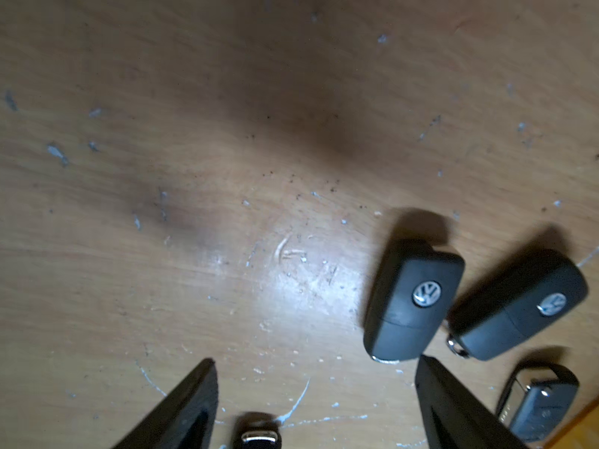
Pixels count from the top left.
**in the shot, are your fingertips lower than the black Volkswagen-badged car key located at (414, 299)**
Yes.

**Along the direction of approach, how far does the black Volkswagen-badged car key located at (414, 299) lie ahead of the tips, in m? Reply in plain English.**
The forward distance from the fingertips along the gripper's axis to the black Volkswagen-badged car key located at (414, 299) is 0.025 meters.

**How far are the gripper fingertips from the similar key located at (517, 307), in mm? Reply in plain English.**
Straight-line range from the fingertips to the similar key located at (517, 307): 103 millimeters.

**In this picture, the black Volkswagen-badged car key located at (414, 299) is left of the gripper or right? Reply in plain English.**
To line up with the black Volkswagen-badged car key located at (414, 299), the gripper must shift right.

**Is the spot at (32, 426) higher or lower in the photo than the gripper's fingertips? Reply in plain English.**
The spot at (32, 426) is lower in the photo.

